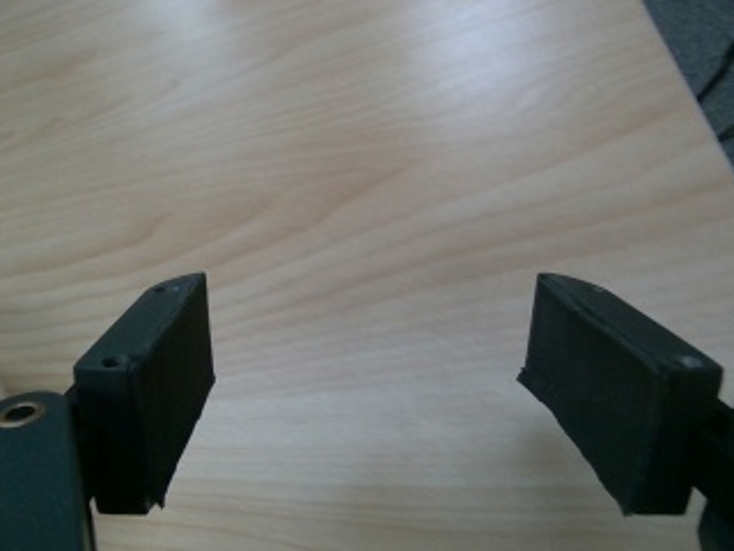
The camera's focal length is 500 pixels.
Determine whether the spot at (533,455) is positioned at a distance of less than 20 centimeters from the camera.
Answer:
yes
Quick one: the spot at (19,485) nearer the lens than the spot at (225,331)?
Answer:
yes
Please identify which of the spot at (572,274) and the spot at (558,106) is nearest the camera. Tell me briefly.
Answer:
the spot at (572,274)
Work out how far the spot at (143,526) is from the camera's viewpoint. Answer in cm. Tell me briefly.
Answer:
It's roughly 14.3 centimeters from the lens.
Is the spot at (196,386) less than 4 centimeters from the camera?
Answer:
no
